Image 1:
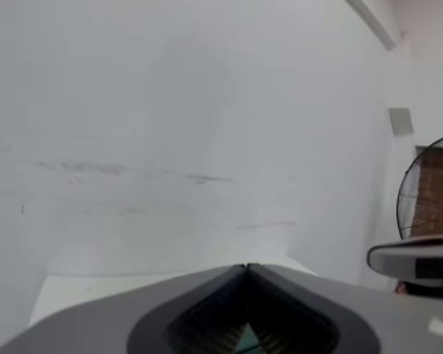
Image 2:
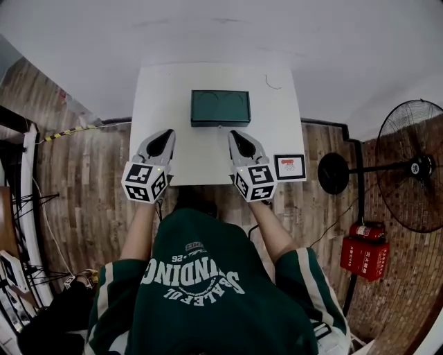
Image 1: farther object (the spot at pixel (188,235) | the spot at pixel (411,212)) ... The spot at pixel (411,212).
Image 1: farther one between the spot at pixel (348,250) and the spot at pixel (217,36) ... The spot at pixel (348,250).
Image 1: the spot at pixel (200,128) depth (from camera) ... 56 cm.
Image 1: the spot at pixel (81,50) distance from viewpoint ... 39 cm.
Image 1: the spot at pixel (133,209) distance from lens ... 50 cm.
